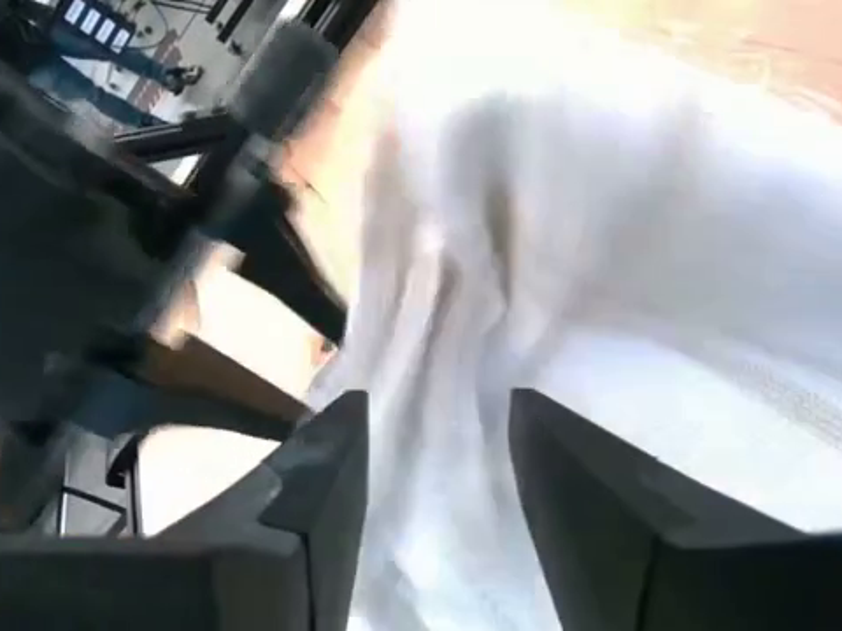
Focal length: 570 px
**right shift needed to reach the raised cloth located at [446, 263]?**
yes

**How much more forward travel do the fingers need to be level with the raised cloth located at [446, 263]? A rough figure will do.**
5in

